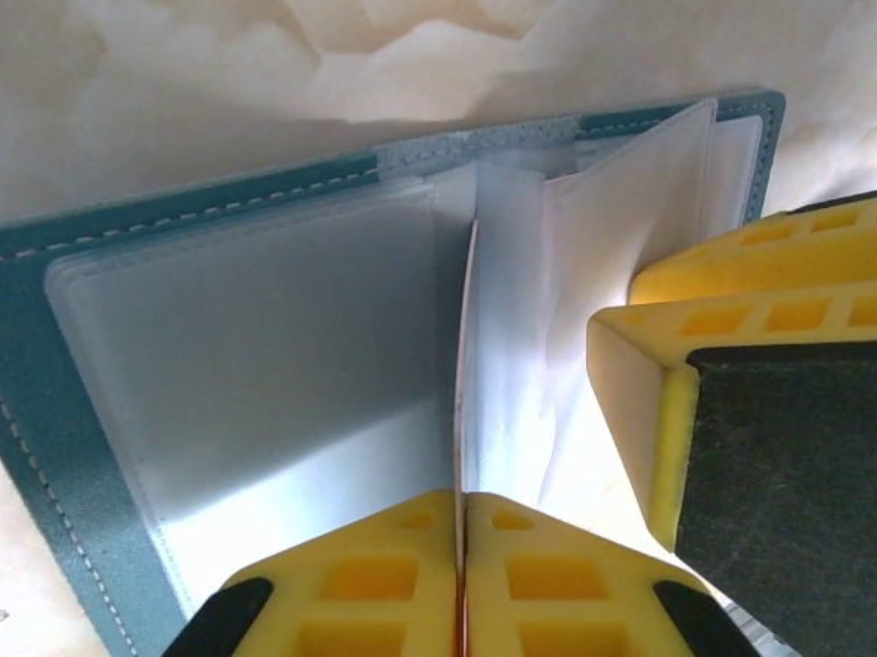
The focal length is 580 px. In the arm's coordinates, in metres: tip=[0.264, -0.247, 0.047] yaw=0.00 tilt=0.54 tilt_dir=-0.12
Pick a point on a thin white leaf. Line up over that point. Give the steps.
Thin white leaf: at (461, 391)
Going straight down, the gripper lands at: (383, 410)
Offset right in the picture ≈ 0.015 m
Offset up in the picture ≈ 0.003 m
Picture right, in the arm's axes = (cos(yaw), sin(yaw)) = (cos(0.00), sin(0.00)) = (1.000, 0.000)
Picture up, in the arm's axes = (-sin(yaw), cos(yaw)) = (0.000, 1.000)
Move = offset right · picture right + offset up · picture up = 0.015 · (1.000, 0.000) + 0.003 · (0.000, 1.000) = (0.015, 0.003) m
New position = tip + move = (0.264, -0.247) + (0.015, 0.003) = (0.279, -0.244) m
Distance to move = √(0.015² + 0.003²) = 0.015 m
Lined up to begin with (within 0.02 m)? 0.015 < 0.02, so yes
